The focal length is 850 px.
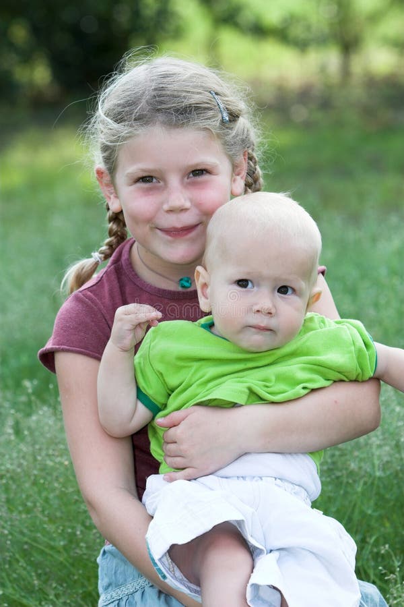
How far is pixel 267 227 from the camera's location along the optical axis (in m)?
2.04

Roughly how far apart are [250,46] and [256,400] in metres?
10.7

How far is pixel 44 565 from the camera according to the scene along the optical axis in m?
2.78

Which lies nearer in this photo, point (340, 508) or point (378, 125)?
point (340, 508)

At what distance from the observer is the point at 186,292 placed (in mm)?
2412

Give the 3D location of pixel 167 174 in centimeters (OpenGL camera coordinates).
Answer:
(-9, 34, -227)

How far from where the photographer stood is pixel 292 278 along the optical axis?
2.05m

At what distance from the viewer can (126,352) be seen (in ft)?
6.75

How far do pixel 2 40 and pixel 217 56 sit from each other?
2.98m

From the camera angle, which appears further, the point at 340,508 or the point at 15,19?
the point at 15,19

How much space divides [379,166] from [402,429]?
607 cm

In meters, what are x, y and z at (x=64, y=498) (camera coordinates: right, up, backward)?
(-0.47, -0.67, -2.94)

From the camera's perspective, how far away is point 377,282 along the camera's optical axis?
15.5 feet

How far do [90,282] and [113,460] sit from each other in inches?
20.3

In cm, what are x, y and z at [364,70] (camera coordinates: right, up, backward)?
(211, 302, -1110)

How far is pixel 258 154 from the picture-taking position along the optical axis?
2775 millimetres

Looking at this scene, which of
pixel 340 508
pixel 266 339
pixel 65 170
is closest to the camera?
pixel 266 339

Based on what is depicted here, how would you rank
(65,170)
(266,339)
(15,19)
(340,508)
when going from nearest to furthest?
1. (266,339)
2. (340,508)
3. (65,170)
4. (15,19)

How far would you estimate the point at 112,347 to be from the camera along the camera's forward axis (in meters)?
2.06

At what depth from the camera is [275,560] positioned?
184cm

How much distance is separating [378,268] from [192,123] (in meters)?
2.74

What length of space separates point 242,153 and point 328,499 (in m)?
1.23
